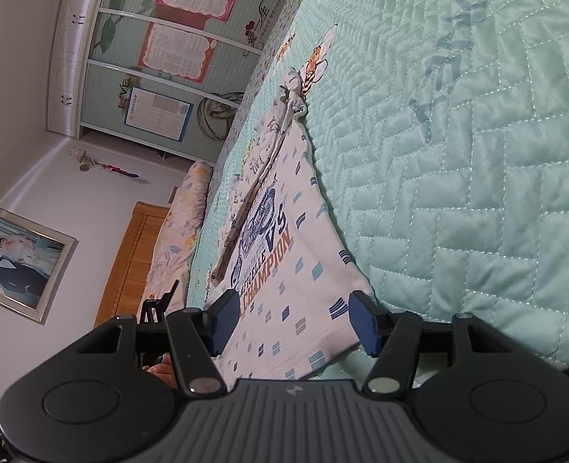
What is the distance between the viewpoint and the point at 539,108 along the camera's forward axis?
0.236 ft

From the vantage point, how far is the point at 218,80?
2.431 metres

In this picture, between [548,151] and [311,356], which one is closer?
[548,151]

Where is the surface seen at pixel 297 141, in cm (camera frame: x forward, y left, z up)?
(33.4, -1.4, 10.2)

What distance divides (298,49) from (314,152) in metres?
0.375

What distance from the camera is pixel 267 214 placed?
1.238 ft

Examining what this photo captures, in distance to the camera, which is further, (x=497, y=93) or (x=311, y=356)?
(x=311, y=356)

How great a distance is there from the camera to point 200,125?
2.724 m

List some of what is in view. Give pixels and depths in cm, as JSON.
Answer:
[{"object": "quilted bed", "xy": [499, 142], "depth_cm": 9.2}, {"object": "printed shirt", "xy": [295, 244], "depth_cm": 26.3}]

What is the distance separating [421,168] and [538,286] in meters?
0.084

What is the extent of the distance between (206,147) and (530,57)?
3.051 m

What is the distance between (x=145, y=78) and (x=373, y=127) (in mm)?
2842

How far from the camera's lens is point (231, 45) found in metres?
2.196

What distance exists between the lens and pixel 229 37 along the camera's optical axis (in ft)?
7.001

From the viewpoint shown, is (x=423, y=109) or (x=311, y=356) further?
(x=311, y=356)

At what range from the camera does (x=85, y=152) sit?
2.430 metres

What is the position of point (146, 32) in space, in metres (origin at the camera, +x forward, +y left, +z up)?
(2.026, 1.220, 1.701)

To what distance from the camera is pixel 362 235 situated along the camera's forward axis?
17.6 cm
